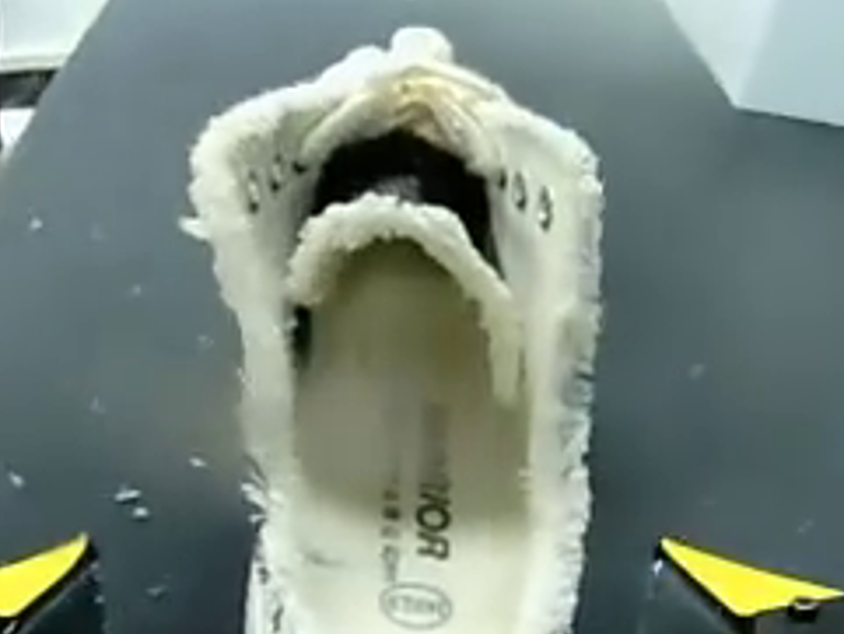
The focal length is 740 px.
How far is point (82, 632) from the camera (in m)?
0.098
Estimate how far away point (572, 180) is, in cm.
15.9
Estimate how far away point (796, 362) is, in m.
0.258
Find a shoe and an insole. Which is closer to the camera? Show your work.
Shoe: at (397, 313), depth ≈ 21.8 cm
Insole: at (397, 499), depth ≈ 18.5 cm
Comparison: 18.5 < 21.8
Closer to the camera: insole
